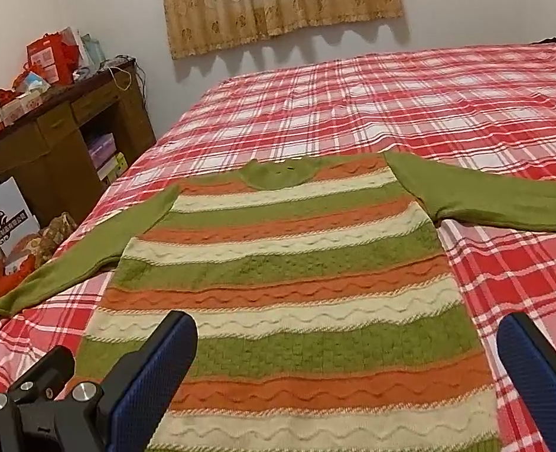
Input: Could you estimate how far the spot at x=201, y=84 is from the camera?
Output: 239.3cm
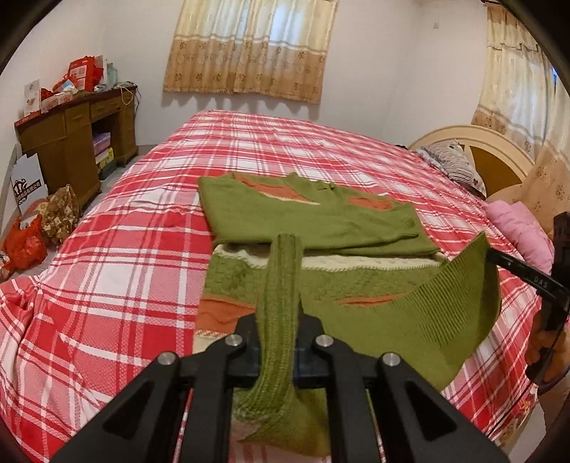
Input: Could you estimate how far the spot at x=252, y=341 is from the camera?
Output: 8.4cm
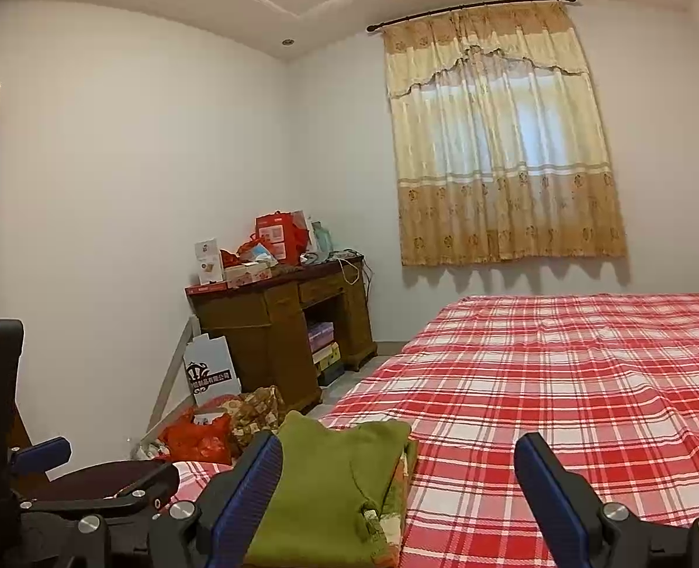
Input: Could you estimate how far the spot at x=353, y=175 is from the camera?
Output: 271.3cm
